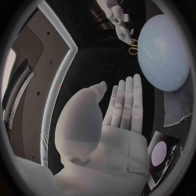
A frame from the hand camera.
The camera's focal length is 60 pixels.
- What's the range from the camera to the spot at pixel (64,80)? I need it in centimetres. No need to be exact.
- 117 centimetres or so.
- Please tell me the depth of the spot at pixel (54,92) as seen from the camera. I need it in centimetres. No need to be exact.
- 105 centimetres or so.
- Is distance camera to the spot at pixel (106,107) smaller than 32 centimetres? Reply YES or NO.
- NO.
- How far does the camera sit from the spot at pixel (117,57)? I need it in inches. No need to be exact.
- It's roughly 31 inches from the lens.
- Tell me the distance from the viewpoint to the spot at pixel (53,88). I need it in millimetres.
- I'd say 1007 millimetres.
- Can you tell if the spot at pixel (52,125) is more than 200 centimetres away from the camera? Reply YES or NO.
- NO.
